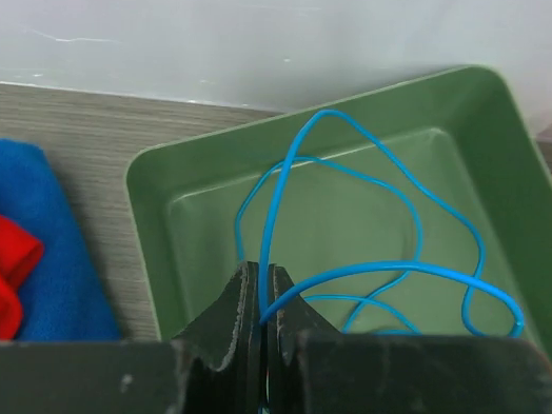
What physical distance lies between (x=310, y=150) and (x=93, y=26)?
0.414 ft

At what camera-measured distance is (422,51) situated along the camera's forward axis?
19.0 centimetres

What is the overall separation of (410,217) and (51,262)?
0.186 meters

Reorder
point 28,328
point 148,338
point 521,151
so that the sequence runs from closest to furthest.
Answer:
point 28,328 → point 521,151 → point 148,338

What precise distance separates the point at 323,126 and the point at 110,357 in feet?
0.633

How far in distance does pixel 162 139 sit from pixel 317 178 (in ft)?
0.316

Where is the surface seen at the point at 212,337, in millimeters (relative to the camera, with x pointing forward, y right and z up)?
(79, -12, -25)

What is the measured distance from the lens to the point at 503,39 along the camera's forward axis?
0.177 m

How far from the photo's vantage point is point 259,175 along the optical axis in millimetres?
239

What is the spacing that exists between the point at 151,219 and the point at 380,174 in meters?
0.129

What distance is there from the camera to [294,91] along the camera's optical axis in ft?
0.772

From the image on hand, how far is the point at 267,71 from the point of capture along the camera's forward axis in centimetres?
22.0

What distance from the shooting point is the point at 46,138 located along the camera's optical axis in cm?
25.3

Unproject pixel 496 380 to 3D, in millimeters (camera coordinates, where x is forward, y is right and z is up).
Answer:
(32, 17, -14)

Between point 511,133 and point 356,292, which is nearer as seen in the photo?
point 511,133

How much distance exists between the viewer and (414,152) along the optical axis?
0.786 feet

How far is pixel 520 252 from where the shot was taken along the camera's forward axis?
206 millimetres

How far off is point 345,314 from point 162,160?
4.79 inches

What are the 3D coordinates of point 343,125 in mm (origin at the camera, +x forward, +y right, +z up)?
(218, 35, 42)

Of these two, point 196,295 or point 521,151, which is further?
point 196,295

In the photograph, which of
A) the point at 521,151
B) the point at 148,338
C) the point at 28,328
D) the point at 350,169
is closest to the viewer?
the point at 28,328

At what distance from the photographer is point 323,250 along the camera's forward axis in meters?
0.227

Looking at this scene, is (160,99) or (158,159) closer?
(158,159)
